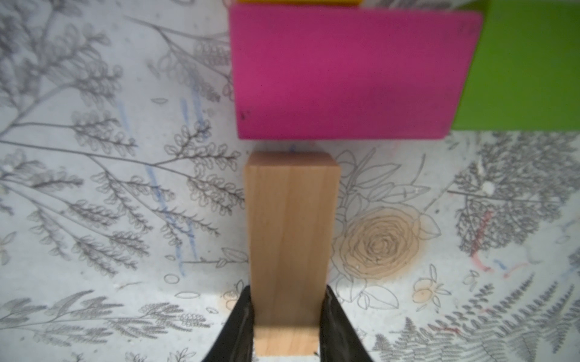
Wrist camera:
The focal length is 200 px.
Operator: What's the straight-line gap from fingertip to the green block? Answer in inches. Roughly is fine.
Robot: 4 inches
